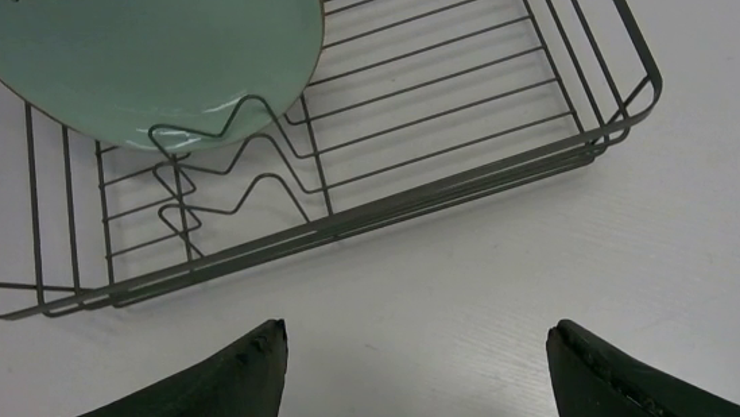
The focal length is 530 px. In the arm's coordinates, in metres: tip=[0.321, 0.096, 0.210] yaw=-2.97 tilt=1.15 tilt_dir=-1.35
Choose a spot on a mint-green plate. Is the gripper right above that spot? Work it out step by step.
Mint-green plate: pixel (127, 27)
Spot straight below the gripper: (458, 381)
Error right in the image ≈ -0.180 m
Error up in the image ≈ 0.194 m
Image right, in the arm's axes = (cos(yaw), sin(yaw)) = (cos(-2.97), sin(-2.97)) = (-0.985, -0.171)
Image up, in the arm's axes = (-sin(yaw), cos(yaw)) = (0.171, -0.985)
Move = error right × image right + error up × image up = -0.180 × (-0.985, -0.171) + 0.194 × (0.171, -0.985) = (0.210, -0.160) m
Goal = tip + move = (0.321, 0.096) + (0.210, -0.160) = (0.531, -0.064) m
Length of the move = √(0.210² + (-0.160)²) = 0.264 m
Lined up (within 0.02 m)? 0.264 ≥ 0.02, so no
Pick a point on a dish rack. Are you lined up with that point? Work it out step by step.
Dish rack: pixel (465, 85)
Spot straight below the gripper: (458, 381)
Error right in the image ≈ 0.012 m
Error up in the image ≈ 0.223 m
Image right, in the arm's axes = (cos(yaw), sin(yaw)) = (cos(-2.97), sin(-2.97)) = (-0.985, -0.171)
Image up, in the arm's axes = (-sin(yaw), cos(yaw)) = (0.171, -0.985)
Move = error right × image right + error up × image up = 0.012 × (-0.985, -0.171) + 0.223 × (0.171, -0.985) = (0.026, -0.222) m
Goal = tip + move = (0.321, 0.096) + (0.026, -0.222) = (0.347, -0.126) m
Length of the move = √(0.026² + (-0.222)²) = 0.224 m
Lined up (within 0.02 m)? 0.224 ≥ 0.02, so no
